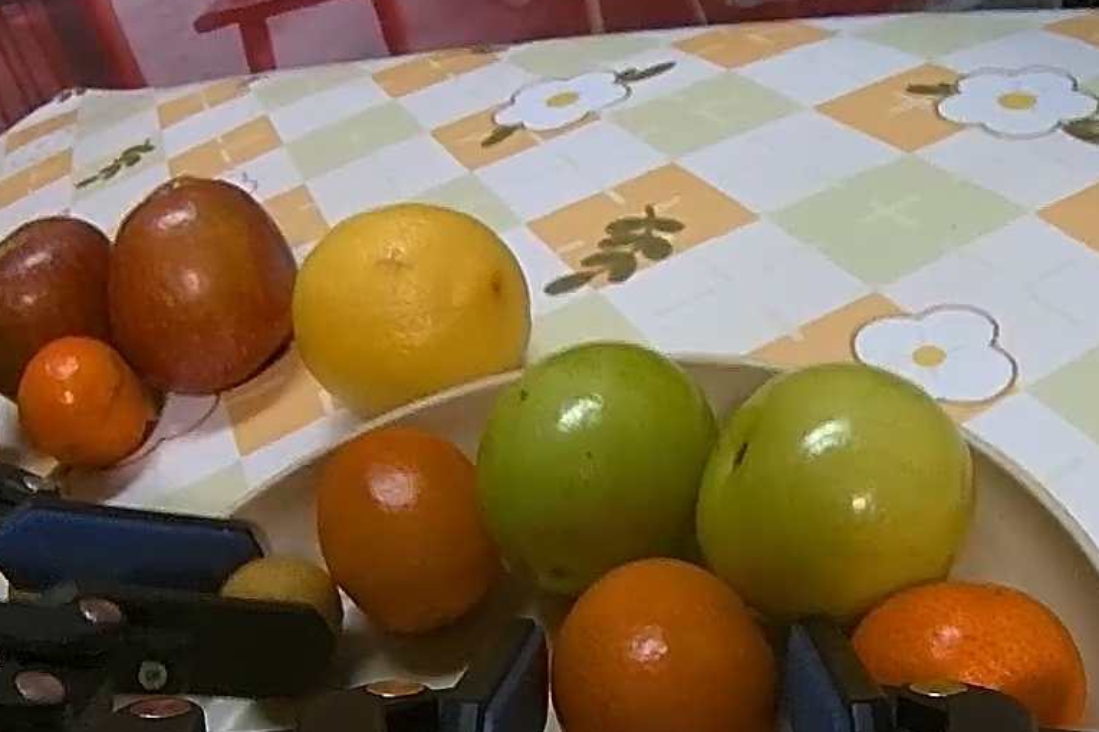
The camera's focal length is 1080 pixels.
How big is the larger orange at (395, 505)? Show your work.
True size ≈ 4.2 cm
Edges: (376, 429), (429, 631)
Apparent size = sqrt((429 - 376)^2 + (631 - 429)^2) = 209 px
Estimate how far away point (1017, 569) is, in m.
0.174
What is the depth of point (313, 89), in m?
0.516
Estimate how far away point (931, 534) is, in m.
0.161
